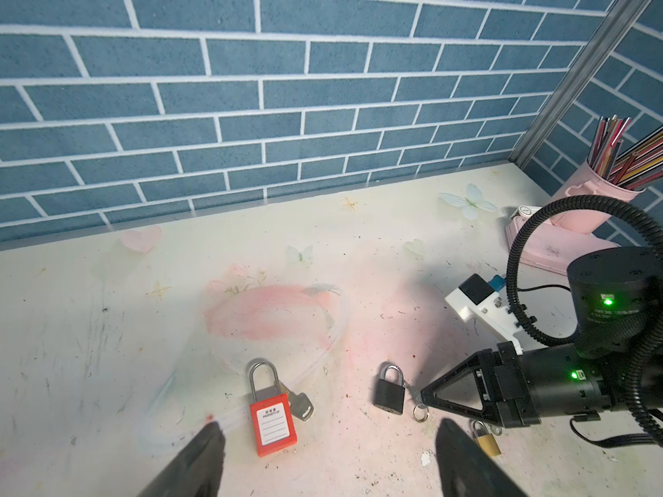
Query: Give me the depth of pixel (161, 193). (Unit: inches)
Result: 17.3
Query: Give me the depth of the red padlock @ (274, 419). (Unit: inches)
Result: 10.6
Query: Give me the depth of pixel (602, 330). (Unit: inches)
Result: 8.2
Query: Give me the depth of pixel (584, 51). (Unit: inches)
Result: 22.9
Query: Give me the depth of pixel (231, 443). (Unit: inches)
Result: 10.6
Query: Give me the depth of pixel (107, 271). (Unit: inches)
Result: 14.4
